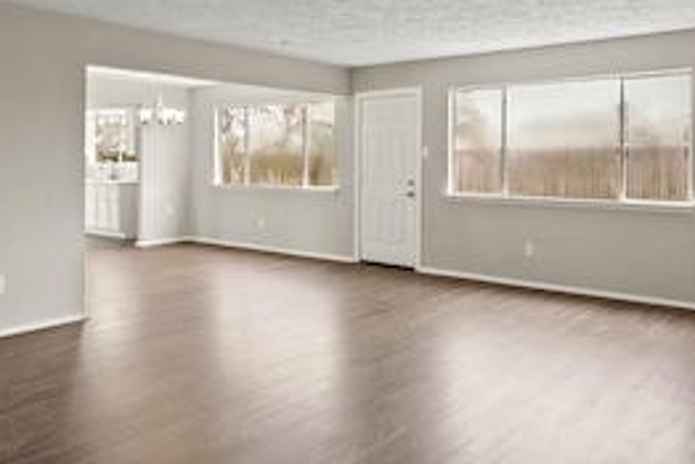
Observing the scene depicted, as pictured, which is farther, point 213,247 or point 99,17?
point 213,247

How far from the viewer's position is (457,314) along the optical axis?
5.61 m

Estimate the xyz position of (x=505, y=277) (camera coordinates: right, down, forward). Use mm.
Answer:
(1637, 411, 6914)

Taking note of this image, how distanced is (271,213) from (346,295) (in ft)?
9.51

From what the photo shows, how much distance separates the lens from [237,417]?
3.45 meters

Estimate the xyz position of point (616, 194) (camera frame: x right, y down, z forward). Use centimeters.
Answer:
(251, -39, 612)

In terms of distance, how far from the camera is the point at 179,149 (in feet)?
31.8

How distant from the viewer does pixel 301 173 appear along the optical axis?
8705mm

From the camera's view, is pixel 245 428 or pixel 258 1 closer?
pixel 245 428

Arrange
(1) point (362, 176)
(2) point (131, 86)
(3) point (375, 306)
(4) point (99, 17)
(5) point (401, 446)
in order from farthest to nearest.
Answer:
1. (2) point (131, 86)
2. (1) point (362, 176)
3. (3) point (375, 306)
4. (4) point (99, 17)
5. (5) point (401, 446)

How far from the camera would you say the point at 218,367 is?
4.23m

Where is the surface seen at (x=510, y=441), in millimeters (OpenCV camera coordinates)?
(756, 934, 3199)

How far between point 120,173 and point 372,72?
4.42 meters

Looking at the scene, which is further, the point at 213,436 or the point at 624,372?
the point at 624,372

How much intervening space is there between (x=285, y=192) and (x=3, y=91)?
4.44 m

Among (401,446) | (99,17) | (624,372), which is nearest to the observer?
(401,446)

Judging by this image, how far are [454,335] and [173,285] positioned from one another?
10.2 ft

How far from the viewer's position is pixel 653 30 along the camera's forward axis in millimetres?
5437

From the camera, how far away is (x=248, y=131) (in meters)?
9.15

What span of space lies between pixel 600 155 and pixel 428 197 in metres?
1.95

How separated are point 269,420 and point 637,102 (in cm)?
449

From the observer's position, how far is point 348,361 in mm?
4363

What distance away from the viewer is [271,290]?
6.55 m
